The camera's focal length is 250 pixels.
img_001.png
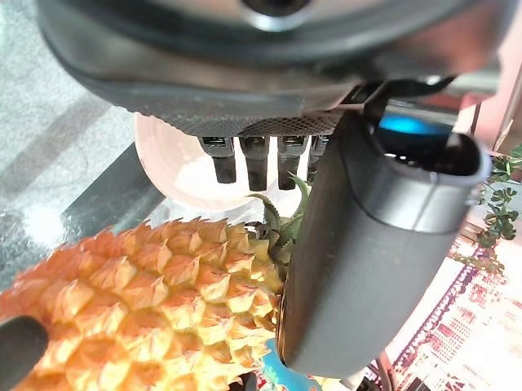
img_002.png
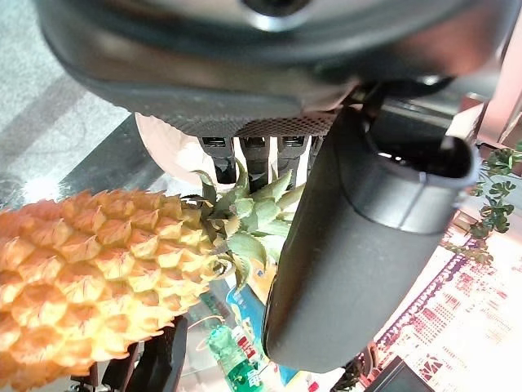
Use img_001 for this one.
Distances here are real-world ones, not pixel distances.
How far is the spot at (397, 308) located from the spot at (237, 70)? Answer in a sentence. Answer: In the real scene, the spot at (397, 308) and the spot at (237, 70) are separated by 7 cm, point to point.
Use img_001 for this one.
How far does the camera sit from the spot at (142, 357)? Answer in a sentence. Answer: The distance between the lens and the spot at (142, 357) is 11 cm.
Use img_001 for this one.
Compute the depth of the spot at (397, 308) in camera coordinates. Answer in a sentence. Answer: The distance between the camera and the spot at (397, 308) comes out to 7 cm.
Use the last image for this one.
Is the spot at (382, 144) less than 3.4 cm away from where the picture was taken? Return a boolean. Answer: False
